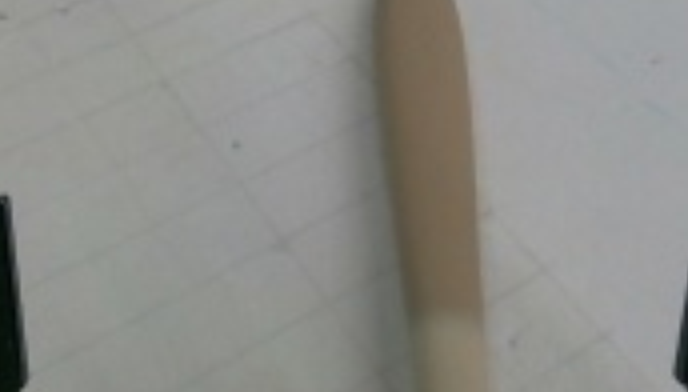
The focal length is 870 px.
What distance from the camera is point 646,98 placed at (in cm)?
24.2

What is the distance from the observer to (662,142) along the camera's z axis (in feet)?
0.764

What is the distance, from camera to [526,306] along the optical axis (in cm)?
20.2

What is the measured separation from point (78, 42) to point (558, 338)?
0.147 metres

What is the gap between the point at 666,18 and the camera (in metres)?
0.260

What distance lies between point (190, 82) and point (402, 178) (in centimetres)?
6.5

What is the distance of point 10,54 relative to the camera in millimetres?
231

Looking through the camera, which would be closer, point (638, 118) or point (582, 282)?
point (582, 282)

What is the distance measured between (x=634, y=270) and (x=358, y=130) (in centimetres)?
7.4

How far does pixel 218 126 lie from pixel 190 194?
2.2 centimetres

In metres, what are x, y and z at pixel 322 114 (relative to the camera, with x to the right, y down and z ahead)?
(-0.006, -0.021, 0.228)

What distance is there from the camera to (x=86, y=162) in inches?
8.38

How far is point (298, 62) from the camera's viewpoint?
23.8 centimetres

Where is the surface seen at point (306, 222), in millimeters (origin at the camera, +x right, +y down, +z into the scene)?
(-10, 6, 209)

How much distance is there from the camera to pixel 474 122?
231mm

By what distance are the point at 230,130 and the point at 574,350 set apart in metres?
0.098

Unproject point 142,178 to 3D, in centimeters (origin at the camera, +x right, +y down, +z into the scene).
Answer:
(-5.0, -0.4, 21.2)

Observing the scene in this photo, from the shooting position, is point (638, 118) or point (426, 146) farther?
point (638, 118)

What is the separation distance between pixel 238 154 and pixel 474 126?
0.202 ft

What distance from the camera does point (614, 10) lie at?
0.853 ft
